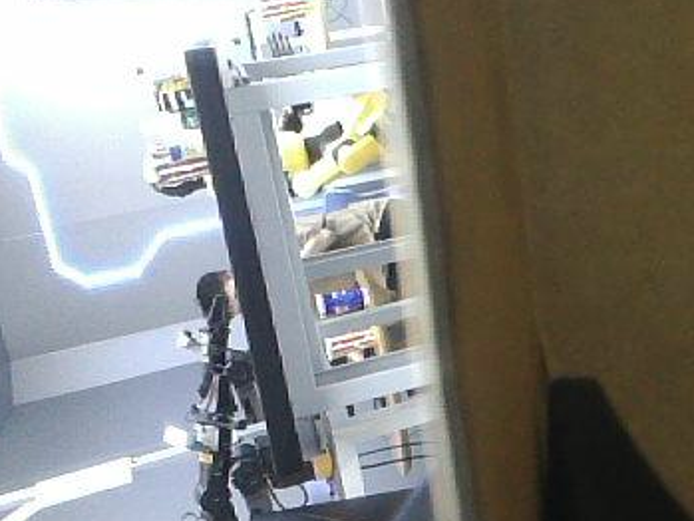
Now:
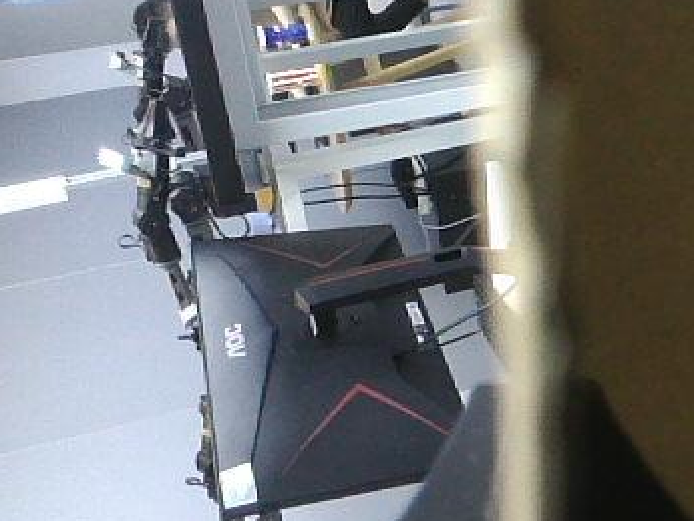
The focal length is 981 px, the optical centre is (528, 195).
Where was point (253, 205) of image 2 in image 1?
[311, 474]
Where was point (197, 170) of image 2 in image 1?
[258, 441]
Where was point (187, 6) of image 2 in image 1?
[250, 282]
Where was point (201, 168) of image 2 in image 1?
[261, 439]
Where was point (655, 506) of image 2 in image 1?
on the gripper
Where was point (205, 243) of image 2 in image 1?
[265, 516]
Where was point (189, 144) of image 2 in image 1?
[250, 415]
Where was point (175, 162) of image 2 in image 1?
[237, 434]
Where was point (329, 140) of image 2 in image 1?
[386, 400]
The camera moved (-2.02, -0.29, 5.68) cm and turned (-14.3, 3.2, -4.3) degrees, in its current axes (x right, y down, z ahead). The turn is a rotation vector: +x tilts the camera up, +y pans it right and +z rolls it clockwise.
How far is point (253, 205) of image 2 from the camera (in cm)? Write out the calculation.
Match in image 1: (311, 474)
Lens distortion: small
Corrected for the turn = (311, 474) rotated by (14.3, -3.2, 4.3) degrees = (251, 206)
Disparity in x = 251 − 253 = -2 px, too small to triangulate
Estimated depth ≈ 178.8 cm
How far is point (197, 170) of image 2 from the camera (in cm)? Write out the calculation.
Match in image 1: (258, 441)
Lens distortion: small
Corrected for the turn = (258, 441) rotated by (14.3, -3.2, 4.3) degrees = (198, 171)
Disparity in x = 198 − 197 = 1 px, too small to triangulate
Estimated depth ≈ 175.5 cm
